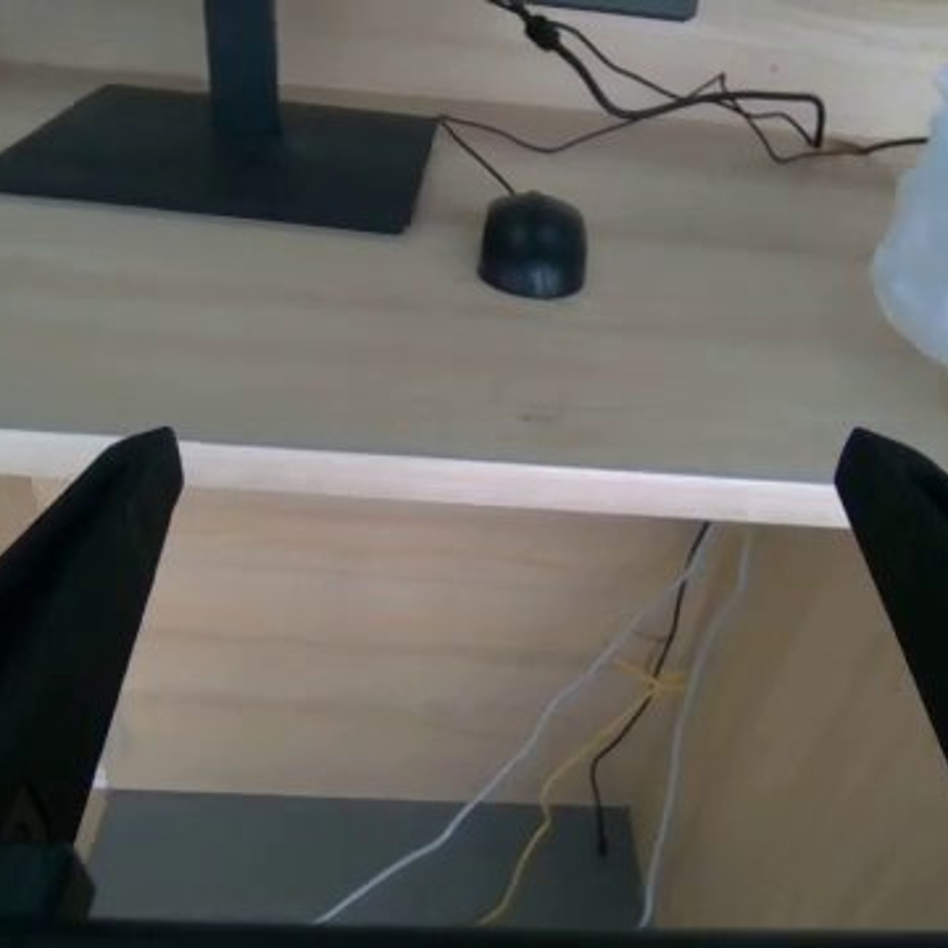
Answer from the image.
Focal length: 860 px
Width-wise, the mouse at 530,246 comes in at 0.049 m.
The direct distance between the table at 401,448 and the mouse at 530,246 works out to 0.163 m.
Between the table at 401,448 and the mouse at 530,246, the nearer to the camera turns out to be the table.
